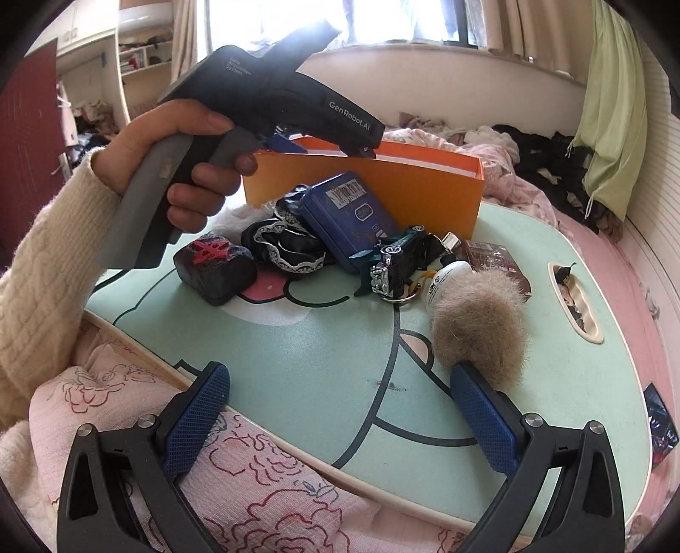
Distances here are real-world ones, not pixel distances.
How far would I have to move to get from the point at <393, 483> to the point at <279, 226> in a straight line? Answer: Around 184 mm, point to point.
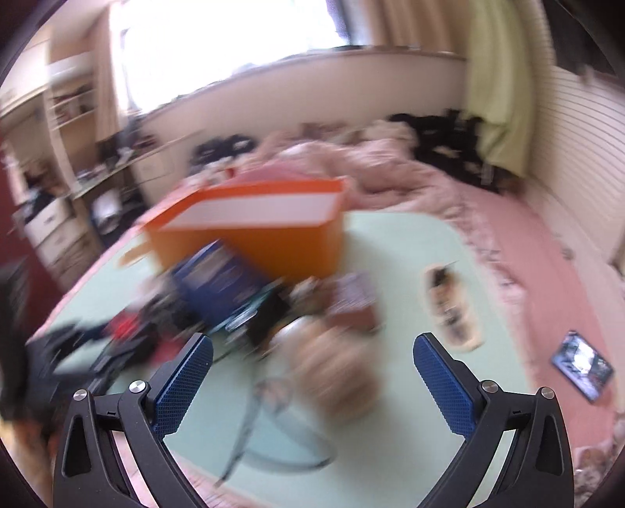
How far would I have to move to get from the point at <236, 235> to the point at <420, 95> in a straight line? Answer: Around 1518 mm, point to point.
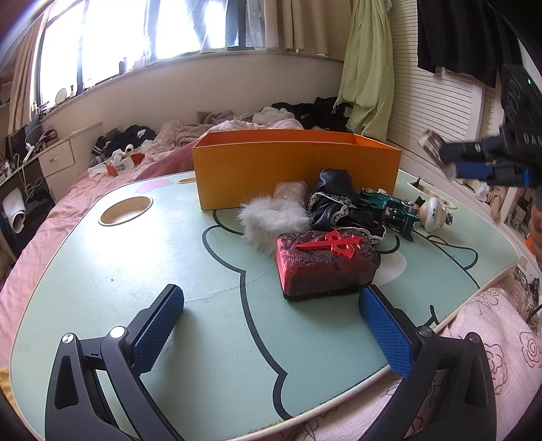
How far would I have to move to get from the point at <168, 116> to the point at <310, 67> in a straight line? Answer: Around 980 mm, point to point.
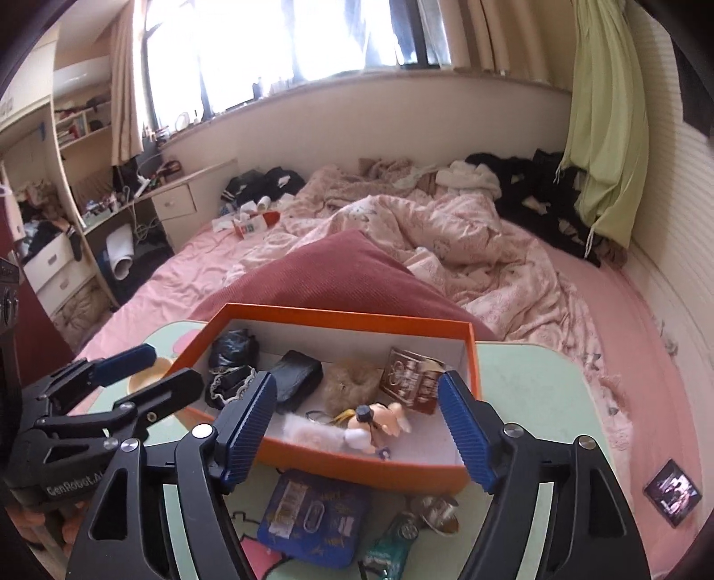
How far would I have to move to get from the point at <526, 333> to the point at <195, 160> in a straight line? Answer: Around 2037 mm, point to point.
